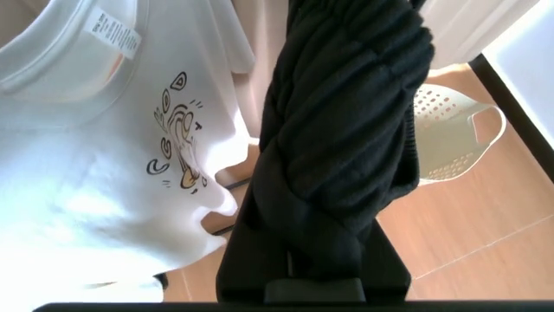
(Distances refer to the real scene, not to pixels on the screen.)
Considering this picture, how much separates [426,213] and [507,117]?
654mm

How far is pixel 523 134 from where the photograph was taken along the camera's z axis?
4.250 feet

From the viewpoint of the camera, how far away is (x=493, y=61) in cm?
134.5

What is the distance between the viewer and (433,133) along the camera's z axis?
3.920 feet

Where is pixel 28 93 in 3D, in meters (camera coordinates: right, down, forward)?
(-0.168, -0.043, 0.188)

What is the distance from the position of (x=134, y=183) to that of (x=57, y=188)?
11.2 cm

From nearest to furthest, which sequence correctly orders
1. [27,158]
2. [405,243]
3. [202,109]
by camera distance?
1. [27,158]
2. [202,109]
3. [405,243]

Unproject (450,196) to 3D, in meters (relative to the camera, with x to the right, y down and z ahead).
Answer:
(0.787, 0.178, 1.250)

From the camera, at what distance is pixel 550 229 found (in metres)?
1.191

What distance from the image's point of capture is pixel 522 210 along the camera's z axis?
122.2 centimetres

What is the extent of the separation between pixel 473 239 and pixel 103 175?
54.94 inches

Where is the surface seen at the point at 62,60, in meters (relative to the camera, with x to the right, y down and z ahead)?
(-0.157, -0.071, 0.205)

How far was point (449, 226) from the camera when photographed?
120.2 cm

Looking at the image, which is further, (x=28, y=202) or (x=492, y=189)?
(x=492, y=189)

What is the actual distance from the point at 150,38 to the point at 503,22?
1512mm

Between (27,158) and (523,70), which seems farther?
(523,70)

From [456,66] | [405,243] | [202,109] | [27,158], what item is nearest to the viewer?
[27,158]

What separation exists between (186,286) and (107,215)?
3.209 ft

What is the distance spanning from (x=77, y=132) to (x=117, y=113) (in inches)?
1.96

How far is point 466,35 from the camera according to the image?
1187 mm

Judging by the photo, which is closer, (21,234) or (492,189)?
(21,234)

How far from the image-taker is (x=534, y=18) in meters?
1.149

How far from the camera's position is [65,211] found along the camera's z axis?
24.0 centimetres
